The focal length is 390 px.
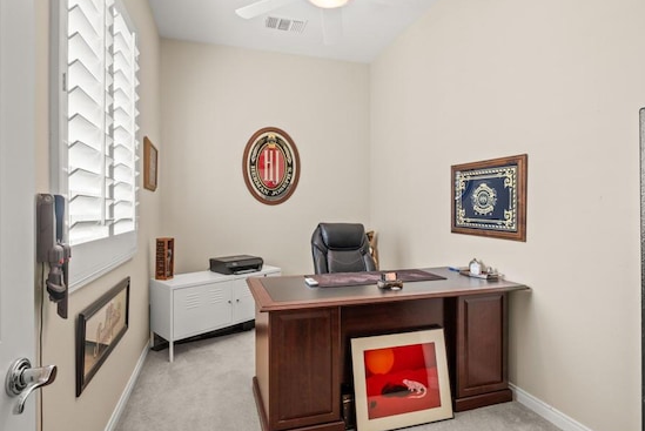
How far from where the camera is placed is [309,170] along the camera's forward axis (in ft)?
15.4

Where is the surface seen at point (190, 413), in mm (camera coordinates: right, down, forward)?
(-814, 1232, 2531)

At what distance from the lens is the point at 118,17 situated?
7.53ft

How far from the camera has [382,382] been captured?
7.67 feet

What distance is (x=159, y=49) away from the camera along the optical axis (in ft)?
13.4

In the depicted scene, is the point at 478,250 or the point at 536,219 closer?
the point at 536,219

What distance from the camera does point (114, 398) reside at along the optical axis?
2.38m

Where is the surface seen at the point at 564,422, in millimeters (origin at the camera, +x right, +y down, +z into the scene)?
(1399, 1191, 2264)

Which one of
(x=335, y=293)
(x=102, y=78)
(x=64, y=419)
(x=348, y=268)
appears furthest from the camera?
(x=348, y=268)

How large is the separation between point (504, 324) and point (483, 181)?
1010 mm

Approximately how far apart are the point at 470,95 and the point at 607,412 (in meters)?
2.21

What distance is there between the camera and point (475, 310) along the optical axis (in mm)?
2494

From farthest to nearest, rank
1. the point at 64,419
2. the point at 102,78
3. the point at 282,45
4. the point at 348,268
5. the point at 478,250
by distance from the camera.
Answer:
the point at 282,45 → the point at 348,268 → the point at 478,250 → the point at 102,78 → the point at 64,419

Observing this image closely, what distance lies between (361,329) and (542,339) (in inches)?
44.5

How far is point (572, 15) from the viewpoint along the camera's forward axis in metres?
2.16

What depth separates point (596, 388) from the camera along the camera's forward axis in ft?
6.81

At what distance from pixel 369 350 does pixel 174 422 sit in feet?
4.08

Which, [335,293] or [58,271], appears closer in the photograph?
[58,271]

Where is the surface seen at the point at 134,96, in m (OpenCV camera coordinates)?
(-1.27, -0.80, 2.69)

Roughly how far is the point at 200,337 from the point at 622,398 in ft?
10.9

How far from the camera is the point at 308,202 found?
4.69m

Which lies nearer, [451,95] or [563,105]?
[563,105]

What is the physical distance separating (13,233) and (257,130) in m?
3.79
